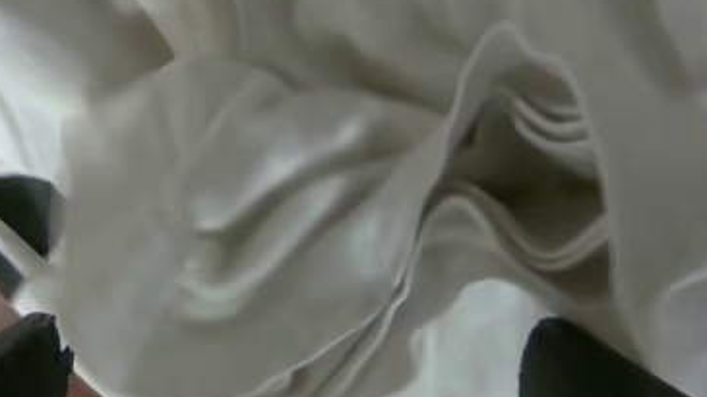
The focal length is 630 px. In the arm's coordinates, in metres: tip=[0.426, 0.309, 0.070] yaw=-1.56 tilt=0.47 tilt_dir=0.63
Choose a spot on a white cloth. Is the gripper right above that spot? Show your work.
White cloth: pixel (411, 111)
Where the gripper would land: (333, 290)
Offset right in the image ≈ 0.012 m
Offset up in the image ≈ 0.035 m
Image right, in the arm's axes = (cos(yaw), sin(yaw)) = (cos(-1.56), sin(-1.56)) = (0.011, -1.000)
Image up, in the arm's axes = (-sin(yaw), cos(yaw)) = (1.000, 0.011)
Move = offset right × image right + offset up × image up = 0.012 × (0.011, -1.000) + 0.035 × (1.000, 0.011) = (0.035, -0.012) m
Target = tip + move = (0.426, 0.309) + (0.035, -0.012) = (0.461, 0.297) m
Length of the move = √(0.035² + (-0.012)²) = 0.037 m
Lined up (within 0.02 m)? 0.037 ≥ 0.02, so no
